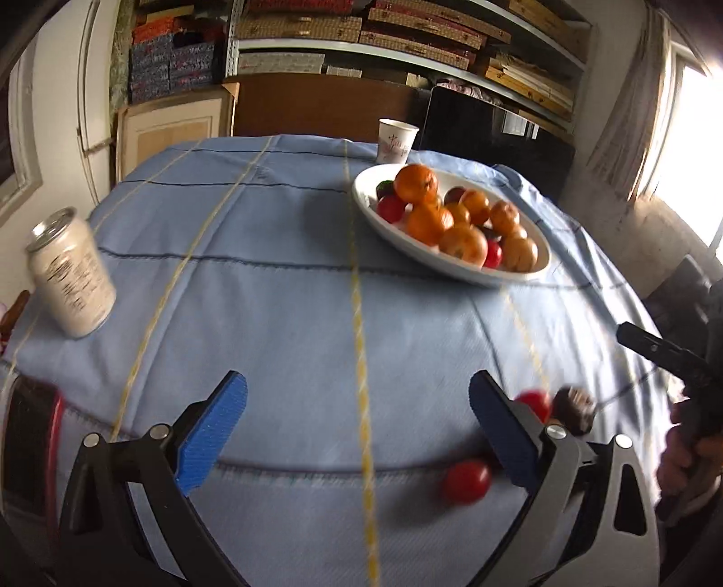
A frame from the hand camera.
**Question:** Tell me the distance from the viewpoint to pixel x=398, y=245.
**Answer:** Somewhere near 246 mm.

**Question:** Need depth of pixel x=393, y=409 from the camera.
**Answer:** Roughly 161 mm.

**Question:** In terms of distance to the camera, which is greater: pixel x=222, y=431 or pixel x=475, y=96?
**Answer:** Pixel x=475, y=96 is the farther one.

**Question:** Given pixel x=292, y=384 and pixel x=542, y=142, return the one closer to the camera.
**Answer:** Going with pixel x=292, y=384.

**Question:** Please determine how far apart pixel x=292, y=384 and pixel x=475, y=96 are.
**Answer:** Approximately 1514 mm.

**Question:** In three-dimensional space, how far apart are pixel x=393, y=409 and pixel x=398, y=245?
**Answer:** I get 145 mm.

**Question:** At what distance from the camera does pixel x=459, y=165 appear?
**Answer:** I'd say 561 mm.

